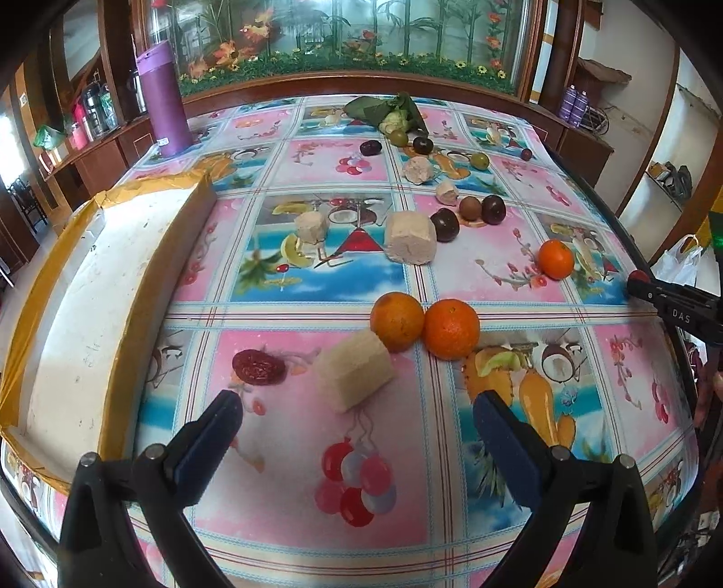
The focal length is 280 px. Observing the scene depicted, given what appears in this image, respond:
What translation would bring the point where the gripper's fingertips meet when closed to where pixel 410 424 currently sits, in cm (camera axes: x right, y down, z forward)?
(2.8, 2.5, 0.8)

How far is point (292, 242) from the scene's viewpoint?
213 mm

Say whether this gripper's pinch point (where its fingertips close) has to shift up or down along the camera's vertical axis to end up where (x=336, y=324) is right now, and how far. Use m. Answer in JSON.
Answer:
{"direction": "up", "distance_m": 0.027}

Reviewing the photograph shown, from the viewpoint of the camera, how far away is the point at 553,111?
881 mm

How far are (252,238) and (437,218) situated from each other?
15.2 cm

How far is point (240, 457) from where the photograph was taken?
124mm

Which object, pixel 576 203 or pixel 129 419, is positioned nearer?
pixel 129 419

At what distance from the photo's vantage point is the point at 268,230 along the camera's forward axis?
22.1 centimetres

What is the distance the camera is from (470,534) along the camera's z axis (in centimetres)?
10.0

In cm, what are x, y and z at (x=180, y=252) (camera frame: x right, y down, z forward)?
(-13.9, -4.7, 18.3)

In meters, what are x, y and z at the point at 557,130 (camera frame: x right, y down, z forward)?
(0.966, -0.872, 0.854)

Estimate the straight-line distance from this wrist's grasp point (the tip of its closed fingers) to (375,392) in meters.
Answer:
0.02

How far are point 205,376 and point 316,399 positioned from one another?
71 mm

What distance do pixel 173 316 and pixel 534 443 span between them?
220mm

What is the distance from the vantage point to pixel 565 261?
0.18 m

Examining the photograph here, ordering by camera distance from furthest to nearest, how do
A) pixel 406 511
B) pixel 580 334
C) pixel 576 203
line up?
pixel 576 203
pixel 580 334
pixel 406 511

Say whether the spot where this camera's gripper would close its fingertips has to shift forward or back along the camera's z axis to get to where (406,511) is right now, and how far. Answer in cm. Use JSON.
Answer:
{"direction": "back", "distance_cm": 2.0}

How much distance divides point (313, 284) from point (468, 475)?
0.506ft

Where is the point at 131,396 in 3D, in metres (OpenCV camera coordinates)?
(-0.138, 0.052, 0.122)

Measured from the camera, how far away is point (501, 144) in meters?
0.37

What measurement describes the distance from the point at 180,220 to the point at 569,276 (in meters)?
0.34

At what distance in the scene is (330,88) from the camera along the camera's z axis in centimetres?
90.2

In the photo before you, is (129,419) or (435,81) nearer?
(129,419)

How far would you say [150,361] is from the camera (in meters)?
0.15

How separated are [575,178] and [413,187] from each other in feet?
1.19

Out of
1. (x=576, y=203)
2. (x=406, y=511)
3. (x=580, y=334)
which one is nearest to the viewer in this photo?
(x=406, y=511)

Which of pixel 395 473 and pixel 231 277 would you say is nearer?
pixel 395 473
